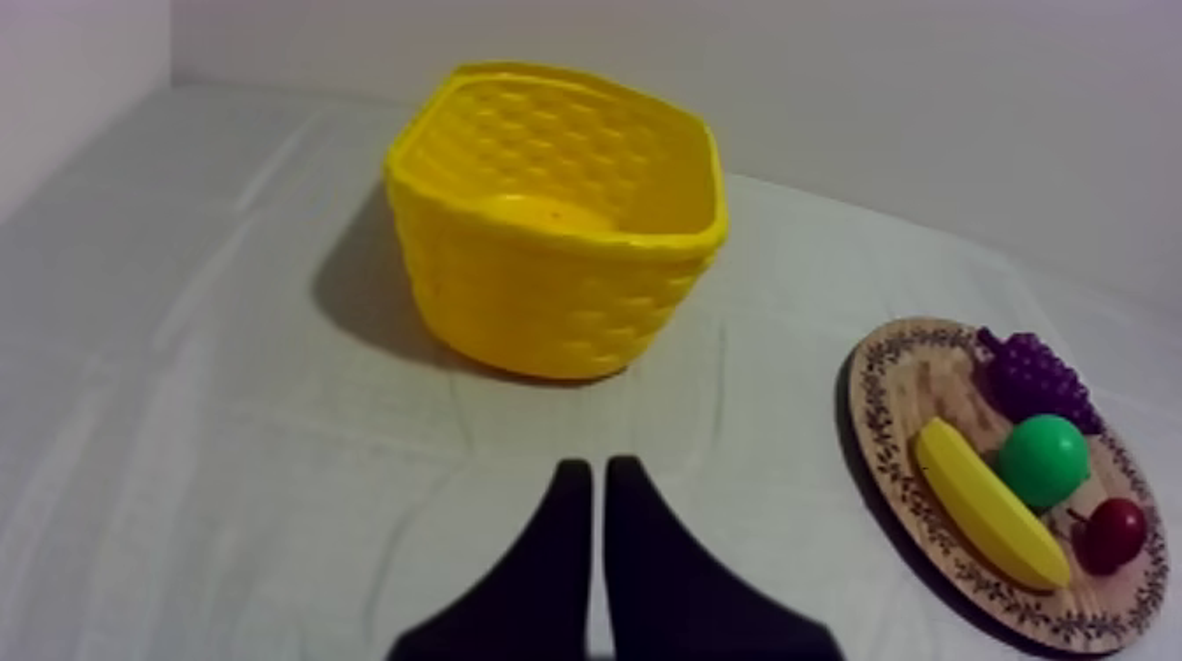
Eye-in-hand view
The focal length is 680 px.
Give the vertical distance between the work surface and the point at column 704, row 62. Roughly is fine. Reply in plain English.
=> Its height is 4 inches.
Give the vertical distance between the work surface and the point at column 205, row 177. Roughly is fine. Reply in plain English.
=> It's 0 inches up.
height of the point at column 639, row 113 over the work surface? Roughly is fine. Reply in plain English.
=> Its height is 4 inches.
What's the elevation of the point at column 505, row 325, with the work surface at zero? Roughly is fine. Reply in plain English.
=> Its height is 2 inches.
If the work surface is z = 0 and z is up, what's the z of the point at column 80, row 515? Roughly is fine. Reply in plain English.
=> It's 0 inches up.
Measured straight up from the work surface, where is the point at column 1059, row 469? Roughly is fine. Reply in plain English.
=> It's 2 inches up.
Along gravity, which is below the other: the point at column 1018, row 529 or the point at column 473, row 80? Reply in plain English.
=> The point at column 1018, row 529 is lower.
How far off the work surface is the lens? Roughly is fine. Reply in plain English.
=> It's 11 inches up.
